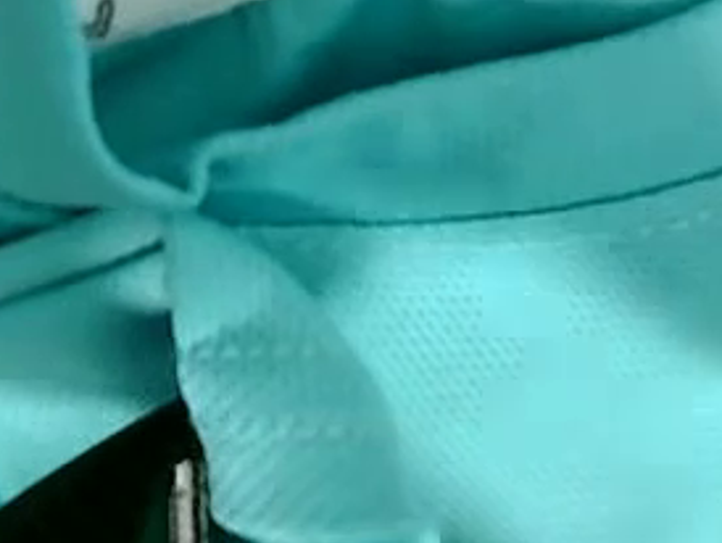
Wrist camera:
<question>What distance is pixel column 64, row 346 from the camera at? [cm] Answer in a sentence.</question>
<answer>Measured from the camera, pixel column 64, row 346 is 11.9 cm away.</answer>
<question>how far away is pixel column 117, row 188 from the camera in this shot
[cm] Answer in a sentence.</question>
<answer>The depth of pixel column 117, row 188 is 11.2 cm.</answer>
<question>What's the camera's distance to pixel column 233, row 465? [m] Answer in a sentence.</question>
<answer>From the viewpoint of this photo, pixel column 233, row 465 is 0.116 m away.</answer>
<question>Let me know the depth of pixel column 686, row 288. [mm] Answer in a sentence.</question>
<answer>The distance from the camera to pixel column 686, row 288 is 126 mm.</answer>
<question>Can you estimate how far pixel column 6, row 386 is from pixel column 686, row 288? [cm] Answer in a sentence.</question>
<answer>The actual distance between pixel column 686, row 288 and pixel column 6, row 386 is close to 7.0 cm.</answer>
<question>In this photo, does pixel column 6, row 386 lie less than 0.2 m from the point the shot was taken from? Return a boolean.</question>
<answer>true</answer>
